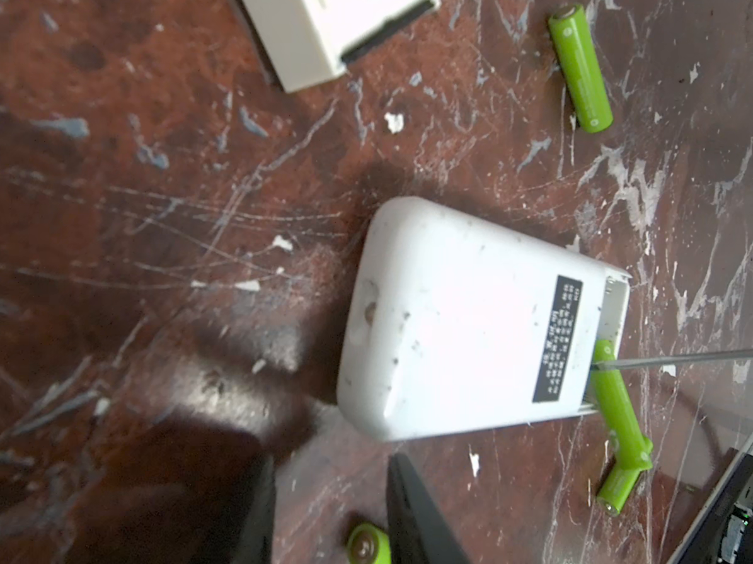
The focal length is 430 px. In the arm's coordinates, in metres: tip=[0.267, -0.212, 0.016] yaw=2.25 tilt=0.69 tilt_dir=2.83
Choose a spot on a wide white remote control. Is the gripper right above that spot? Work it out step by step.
Wide white remote control: at (465, 320)
Spot straight below the gripper: (299, 457)
Gap right in the picture ~ 0.035 m
Gap up in the picture ~ 0.031 m
Picture right, in the arm's axes = (cos(yaw), sin(yaw)) = (cos(2.25), sin(2.25)) = (-0.628, 0.778)
Picture up, in the arm's axes = (-sin(yaw), cos(yaw)) = (-0.778, -0.628)
Move = gap right * picture right + gap up * picture up = 0.035 * (-0.628, 0.778) + 0.031 * (-0.778, -0.628) = (-0.046, 0.008) m
Goal = tip + move = (0.267, -0.212) + (-0.046, 0.008) = (0.221, -0.204) m
Distance to move = sqrt((-0.046)**2 + 0.008**2) = 0.047 m
Lined up (within 0.02 m)? 0.047 >= 0.02, so no
